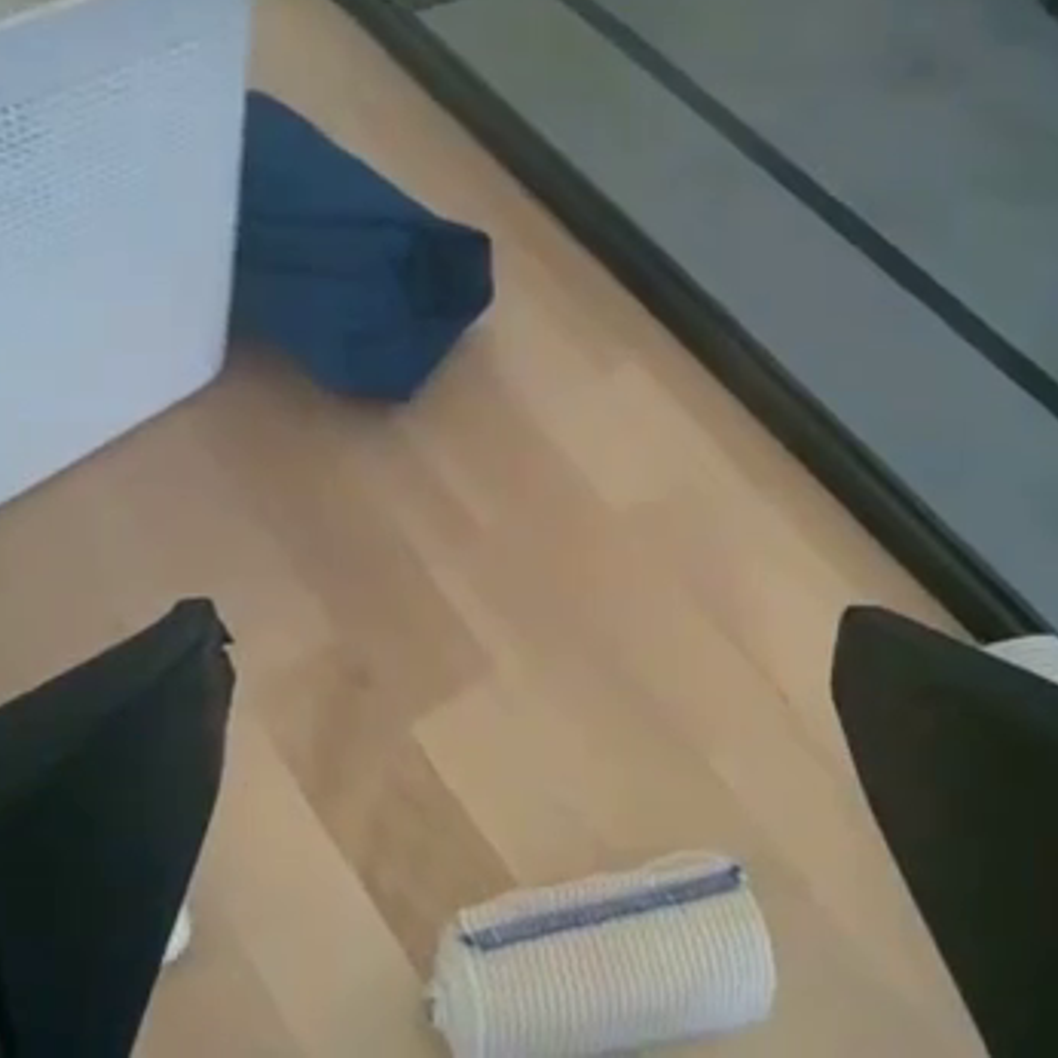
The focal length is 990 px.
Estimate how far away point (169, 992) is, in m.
0.334
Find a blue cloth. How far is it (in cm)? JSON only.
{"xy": [356, 264], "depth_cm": 46.7}
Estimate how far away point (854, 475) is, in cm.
47.4
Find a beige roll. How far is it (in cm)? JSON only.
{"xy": [610, 952], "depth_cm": 31.3}
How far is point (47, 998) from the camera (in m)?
0.068
